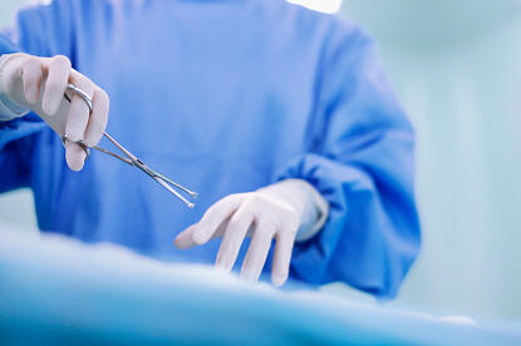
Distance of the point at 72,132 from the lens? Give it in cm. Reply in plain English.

The depth of the point at 72,132 is 87.1 cm.

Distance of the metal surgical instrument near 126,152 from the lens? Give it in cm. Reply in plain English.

The depth of the metal surgical instrument near 126,152 is 96.2 cm.

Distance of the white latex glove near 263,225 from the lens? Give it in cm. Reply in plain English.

The depth of the white latex glove near 263,225 is 93.4 cm.

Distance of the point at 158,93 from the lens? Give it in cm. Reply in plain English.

The depth of the point at 158,93 is 112.6 cm.

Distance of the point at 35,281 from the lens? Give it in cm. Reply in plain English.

The depth of the point at 35,281 is 54.6 cm.

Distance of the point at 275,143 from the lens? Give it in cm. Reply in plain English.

The depth of the point at 275,143 is 116.4 cm.

